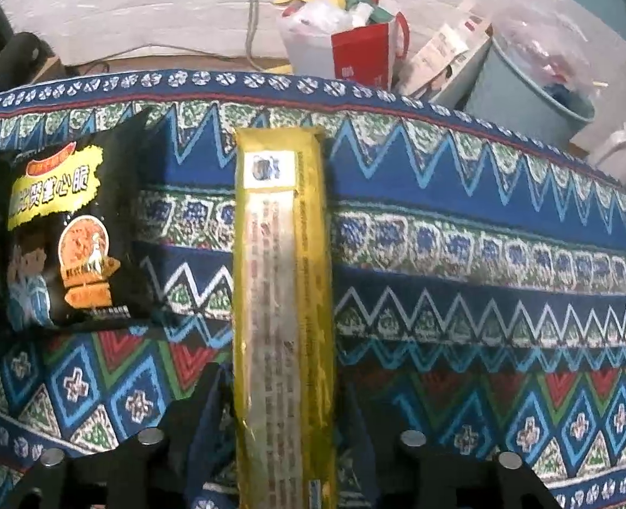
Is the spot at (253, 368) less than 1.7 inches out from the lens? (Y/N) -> N
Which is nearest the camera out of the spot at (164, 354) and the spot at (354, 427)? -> the spot at (354, 427)
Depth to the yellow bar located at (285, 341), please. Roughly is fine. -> roughly 4 inches
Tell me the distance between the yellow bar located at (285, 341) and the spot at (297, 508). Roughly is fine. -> roughly 2 inches
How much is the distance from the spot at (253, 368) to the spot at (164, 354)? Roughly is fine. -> roughly 2 inches
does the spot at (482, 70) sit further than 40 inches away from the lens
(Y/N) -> N
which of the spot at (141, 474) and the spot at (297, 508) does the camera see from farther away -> the spot at (297, 508)
